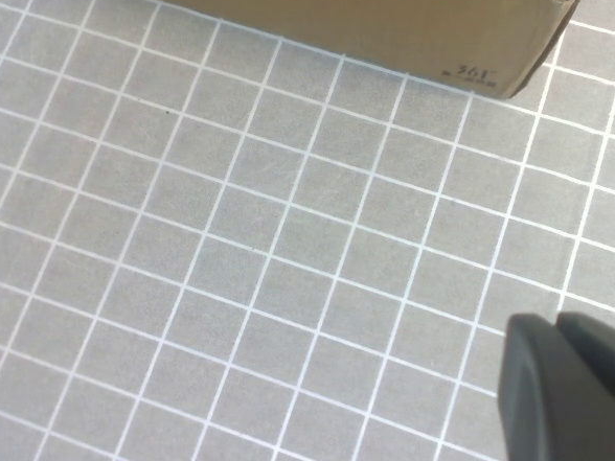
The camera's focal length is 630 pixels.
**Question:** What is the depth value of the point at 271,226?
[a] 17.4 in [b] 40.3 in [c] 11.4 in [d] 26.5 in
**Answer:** a

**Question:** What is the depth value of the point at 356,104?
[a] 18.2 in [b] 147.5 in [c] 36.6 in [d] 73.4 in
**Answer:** a

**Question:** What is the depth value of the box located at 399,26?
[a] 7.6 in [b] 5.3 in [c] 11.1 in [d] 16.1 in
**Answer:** d

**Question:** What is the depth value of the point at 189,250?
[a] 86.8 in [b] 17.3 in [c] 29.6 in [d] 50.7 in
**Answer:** b

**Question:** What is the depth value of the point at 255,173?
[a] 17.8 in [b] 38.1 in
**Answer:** a

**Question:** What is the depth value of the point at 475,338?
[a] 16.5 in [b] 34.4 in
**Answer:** a

